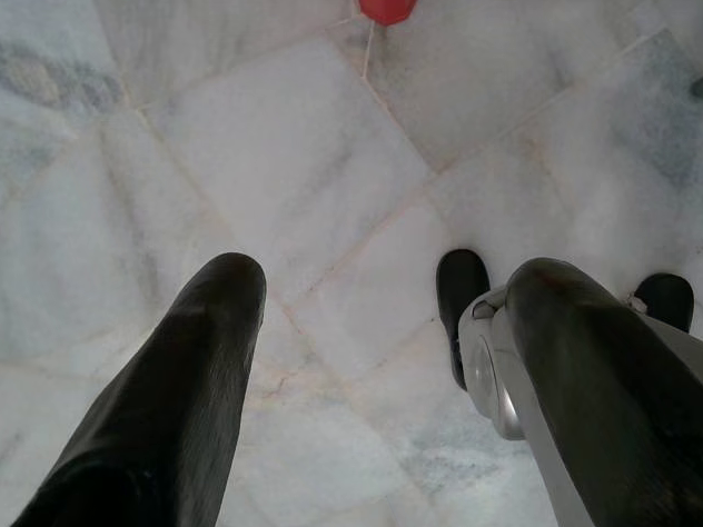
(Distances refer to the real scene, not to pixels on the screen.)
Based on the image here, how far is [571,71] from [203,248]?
1.856ft

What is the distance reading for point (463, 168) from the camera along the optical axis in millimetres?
614

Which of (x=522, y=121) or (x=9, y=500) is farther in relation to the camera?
(x=9, y=500)

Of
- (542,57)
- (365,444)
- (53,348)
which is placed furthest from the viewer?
(53,348)

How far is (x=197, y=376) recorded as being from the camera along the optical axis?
0.207ft

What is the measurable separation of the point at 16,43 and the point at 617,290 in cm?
95.9

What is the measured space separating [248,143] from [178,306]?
0.609 meters

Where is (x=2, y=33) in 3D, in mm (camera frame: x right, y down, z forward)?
(-540, -355, 703)

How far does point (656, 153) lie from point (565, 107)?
13.3 centimetres

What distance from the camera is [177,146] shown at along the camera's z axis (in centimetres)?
66.5

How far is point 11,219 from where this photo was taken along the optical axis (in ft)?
2.371

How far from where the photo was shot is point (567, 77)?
0.591 m

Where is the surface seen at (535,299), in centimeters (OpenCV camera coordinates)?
(3.7, 0.7, 9.0)

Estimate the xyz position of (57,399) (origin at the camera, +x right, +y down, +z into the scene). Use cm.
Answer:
(-47.3, 22.0, 73.0)

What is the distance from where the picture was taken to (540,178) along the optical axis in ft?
1.978

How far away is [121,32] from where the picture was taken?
2.193 ft

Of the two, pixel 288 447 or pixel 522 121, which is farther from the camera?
pixel 288 447

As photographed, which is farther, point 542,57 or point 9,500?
point 9,500

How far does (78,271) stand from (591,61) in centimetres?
80.2

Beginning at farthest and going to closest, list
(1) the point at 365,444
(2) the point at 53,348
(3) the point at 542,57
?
1. (2) the point at 53,348
2. (1) the point at 365,444
3. (3) the point at 542,57

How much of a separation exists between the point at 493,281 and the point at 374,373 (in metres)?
0.211

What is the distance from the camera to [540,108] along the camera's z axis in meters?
0.597

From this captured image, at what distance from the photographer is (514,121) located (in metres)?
0.602
